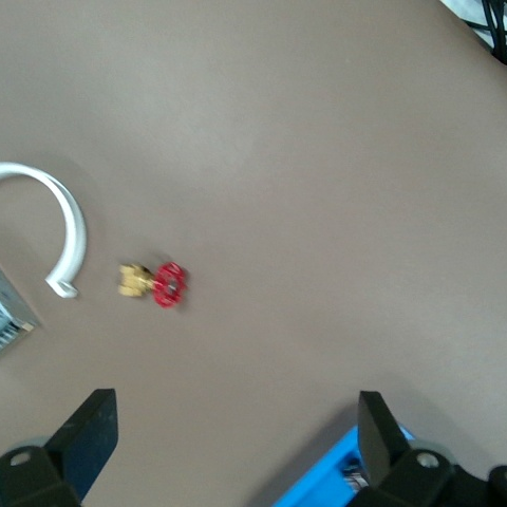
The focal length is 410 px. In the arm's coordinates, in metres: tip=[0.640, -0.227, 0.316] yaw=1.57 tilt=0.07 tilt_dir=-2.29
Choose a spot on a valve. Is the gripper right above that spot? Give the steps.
Valve: pixel (167, 285)
Where the gripper would land: (269, 299)
Error right in the image: about -0.112 m
Error up in the image: about 0.021 m
Image right, in the arm's axes = (cos(yaw), sin(yaw)) = (cos(1.57), sin(1.57)) = (0.001, 1.000)
Image up, in the arm's axes = (-sin(yaw), cos(yaw)) = (-1.000, 0.001)
Move = error right * image right + error up * image up = -0.112 * (0.001, 1.000) + 0.021 * (-1.000, 0.001) = (-0.021, -0.112) m
Target = tip + move = (0.640, -0.227) + (-0.021, -0.112) = (0.619, -0.339) m
Distance to move = sqrt((-0.021)^2 + (-0.112)^2) = 0.114 m
Lined up (within 0.02 m)? 0.114 >= 0.02, so no
